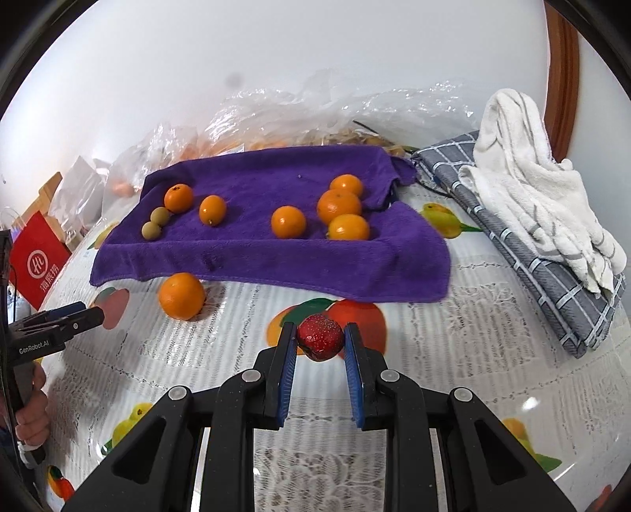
Prompt: Does a 50 mm opening suffice to grasp the small red fruit at pixel 320,336 across its width?
Response: yep

Prompt: From this vantage point, how far off is the small red fruit at pixel 320,336?
Response: In this image, the depth of the small red fruit at pixel 320,336 is roughly 111 mm.

Prompt: Quick one: depth of the towel at pixel 404,264?
Response: In camera coordinates, the towel at pixel 404,264 has a depth of 163 mm.

